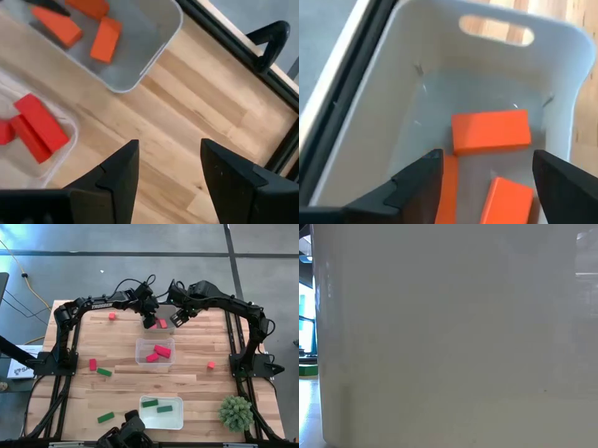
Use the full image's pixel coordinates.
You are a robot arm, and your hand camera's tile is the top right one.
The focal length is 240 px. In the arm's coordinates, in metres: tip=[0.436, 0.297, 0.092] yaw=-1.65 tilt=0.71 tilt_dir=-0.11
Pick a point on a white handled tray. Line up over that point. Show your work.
White handled tray: at (556, 66)
Spot straight below the gripper: (480, 184)
Error right in the picture ≈ 0.062 m
Error up in the picture ≈ 0.089 m
Picture right, in the arm's axes = (cos(yaw), sin(yaw)) = (cos(-1.65), sin(-1.65)) = (-0.079, -0.997)
Picture up, in the arm's axes = (-sin(yaw), cos(yaw)) = (0.997, -0.079)
Move = error right * picture right + error up * picture up = 0.062 * (-0.079, -0.997) + 0.089 * (0.997, -0.079) = (0.084, -0.069) m
Goal = tip + move = (0.436, 0.297) + (0.084, -0.069) = (0.520, 0.228) m
Distance to move = sqrt(0.084^2 + (-0.069)^2) = 0.109 m
Lined up before moving (within 0.02 m)? 0.109 >= 0.02, so no
